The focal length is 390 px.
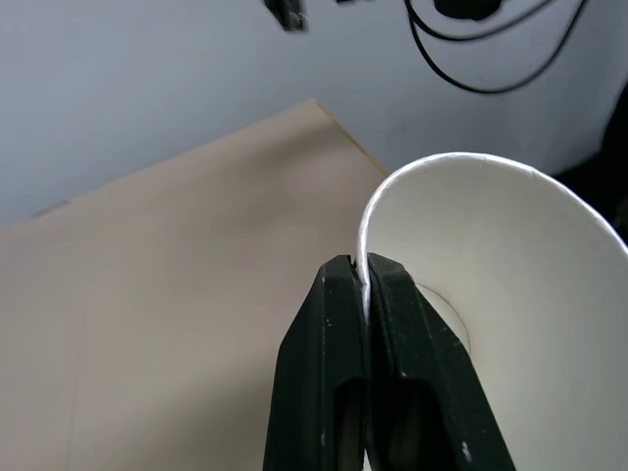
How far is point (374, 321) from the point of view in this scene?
0.070 meters

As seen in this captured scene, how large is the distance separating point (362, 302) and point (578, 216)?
0.067 meters

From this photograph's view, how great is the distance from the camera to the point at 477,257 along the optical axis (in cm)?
13.0

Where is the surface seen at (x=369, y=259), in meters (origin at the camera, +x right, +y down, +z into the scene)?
(0.012, 0.005, 0.083)

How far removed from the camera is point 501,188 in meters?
0.105

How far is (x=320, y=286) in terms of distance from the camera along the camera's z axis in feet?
0.241

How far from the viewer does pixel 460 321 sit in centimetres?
14.8

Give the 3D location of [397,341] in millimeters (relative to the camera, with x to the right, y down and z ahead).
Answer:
(14, 17, 63)

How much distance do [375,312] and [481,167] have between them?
0.179 feet

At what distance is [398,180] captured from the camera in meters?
0.096

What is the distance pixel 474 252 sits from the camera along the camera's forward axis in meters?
0.130

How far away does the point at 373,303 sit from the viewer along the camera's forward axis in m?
0.073

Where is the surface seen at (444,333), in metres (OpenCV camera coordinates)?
(0.022, 0.016, 0.065)

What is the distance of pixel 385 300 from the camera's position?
7.0 cm
